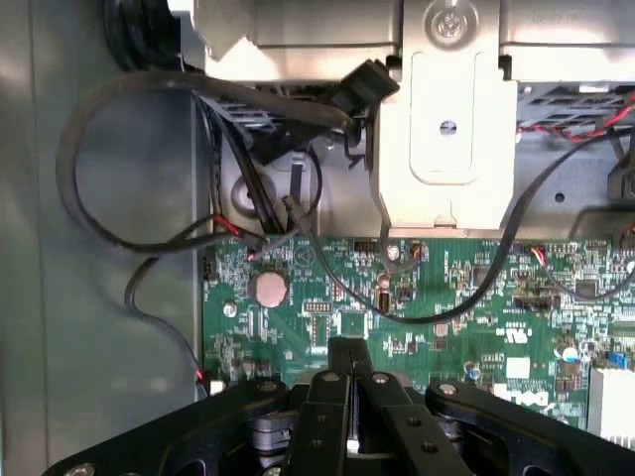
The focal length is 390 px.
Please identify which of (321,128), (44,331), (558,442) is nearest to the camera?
(558,442)

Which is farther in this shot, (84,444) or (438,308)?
(438,308)

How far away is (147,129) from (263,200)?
81 millimetres

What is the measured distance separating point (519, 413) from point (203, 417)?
0.242 ft

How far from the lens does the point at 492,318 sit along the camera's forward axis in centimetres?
22.6

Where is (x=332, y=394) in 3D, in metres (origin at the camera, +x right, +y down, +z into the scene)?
(0.004, 0.039, 0.100)

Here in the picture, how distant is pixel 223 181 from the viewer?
24.6cm

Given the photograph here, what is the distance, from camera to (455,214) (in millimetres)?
142

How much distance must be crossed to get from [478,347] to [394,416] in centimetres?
16.2

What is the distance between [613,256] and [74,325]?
26.6cm

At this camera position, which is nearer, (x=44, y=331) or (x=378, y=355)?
(x=44, y=331)

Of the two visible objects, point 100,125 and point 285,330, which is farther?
point 285,330

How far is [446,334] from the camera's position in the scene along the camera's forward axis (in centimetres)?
22.8

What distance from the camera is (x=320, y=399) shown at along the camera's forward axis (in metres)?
0.10

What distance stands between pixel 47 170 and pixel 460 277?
20.2cm

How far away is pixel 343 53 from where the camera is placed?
0.14 metres

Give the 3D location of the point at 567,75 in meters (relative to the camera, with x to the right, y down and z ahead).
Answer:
(0.091, -0.060, 0.140)

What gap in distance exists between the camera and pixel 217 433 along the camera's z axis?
0.287ft

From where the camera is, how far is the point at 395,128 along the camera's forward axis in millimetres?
142

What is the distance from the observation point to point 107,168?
0.463ft

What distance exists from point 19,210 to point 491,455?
135mm

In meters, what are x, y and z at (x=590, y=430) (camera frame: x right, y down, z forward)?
(0.159, 0.110, 0.225)

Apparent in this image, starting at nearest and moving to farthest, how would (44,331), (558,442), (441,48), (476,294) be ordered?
(558,442) < (44,331) < (441,48) < (476,294)
